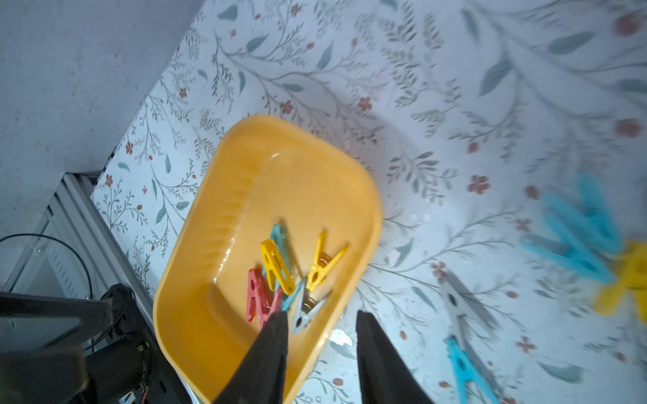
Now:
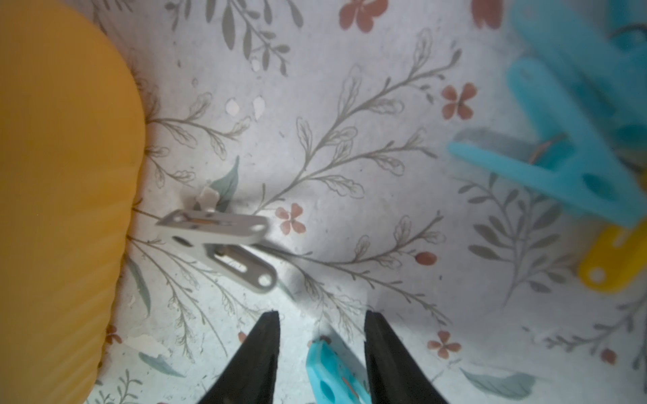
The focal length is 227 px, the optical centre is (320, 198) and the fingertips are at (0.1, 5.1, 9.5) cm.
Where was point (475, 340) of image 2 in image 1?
[544, 343]
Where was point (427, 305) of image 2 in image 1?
[514, 320]
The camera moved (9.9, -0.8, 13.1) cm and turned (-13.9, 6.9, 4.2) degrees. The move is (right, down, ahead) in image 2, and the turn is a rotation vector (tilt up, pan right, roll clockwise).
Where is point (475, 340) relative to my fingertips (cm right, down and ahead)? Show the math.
In image 1: (544, 343)
Lens distortion: small, but non-square pixels can throw off triangulation
Estimated depth: about 9.6 cm
Right of the camera: about 6.6 cm
Down from the camera: about 5.6 cm
From the fingertips = (right, down, depth) - fingertips = (6.6, 5.6, 9.6) - (0.1, 5.1, 9.5) = (6.5, 0.5, 0.1) cm
Between the fingers? no
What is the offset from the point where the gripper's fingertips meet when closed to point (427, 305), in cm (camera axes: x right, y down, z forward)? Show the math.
In image 1: (514, 320)
Lens distortion: small, but non-square pixels can throw off triangulation
Estimated depth: about 9.7 cm
Right of the camera: about 4.6 cm
Down from the camera: about 4.3 cm
From the fingertips = (right, down, depth) - fingertips = (4.6, 4.3, 9.7) - (0.1, 5.1, 9.5) = (4.5, -0.8, 0.2) cm
Between the fingers? maybe
